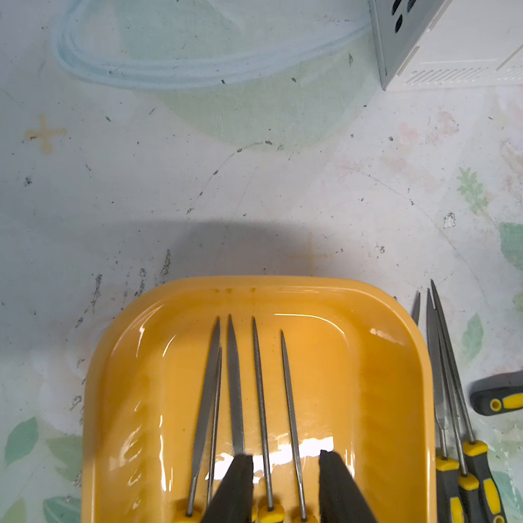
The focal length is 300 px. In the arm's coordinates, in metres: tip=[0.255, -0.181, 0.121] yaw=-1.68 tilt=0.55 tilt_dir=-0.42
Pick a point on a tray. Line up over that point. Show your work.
Tray: at (359, 363)
Where the gripper would land: (256, 376)
Error right in the picture ≈ 0.073 m
Error up in the picture ≈ 0.006 m
Picture right, in the arm's axes = (cos(yaw), sin(yaw)) = (cos(-1.68), sin(-1.68)) = (-0.109, -0.994)
Picture up, in the arm's axes = (-sin(yaw), cos(yaw)) = (0.994, -0.109)
Move = error right × picture right + error up × picture up = 0.073 × (-0.109, -0.994) + 0.006 × (0.994, -0.109) = (-0.002, -0.073) m
Goal = tip + move = (0.255, -0.181) + (-0.002, -0.073) = (0.253, -0.254) m
Length of the move = √((-0.002)² + (-0.073)²) = 0.073 m
Already lined up (within 0.02 m)? 0.073 ≥ 0.02, so no
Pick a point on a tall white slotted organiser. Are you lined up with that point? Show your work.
Tall white slotted organiser: at (446, 41)
Where the gripper would land: (256, 376)
Error right in the picture ≈ 0.115 m
Error up in the picture ≈ 0.200 m
Picture right, in the arm's axes = (cos(yaw), sin(yaw)) = (cos(-1.68), sin(-1.68)) = (-0.109, -0.994)
Picture up, in the arm's axes = (-sin(yaw), cos(yaw)) = (0.994, -0.109)
Move = error right × picture right + error up × picture up = 0.115 × (-0.109, -0.994) + 0.200 × (0.994, -0.109) = (0.186, -0.136) m
Goal = tip + move = (0.255, -0.181) + (0.186, -0.136) = (0.441, -0.317) m
Length of the move = √(0.186² + (-0.136)²) = 0.230 m
Lined up (within 0.02 m)? 0.230 ≥ 0.02, so no
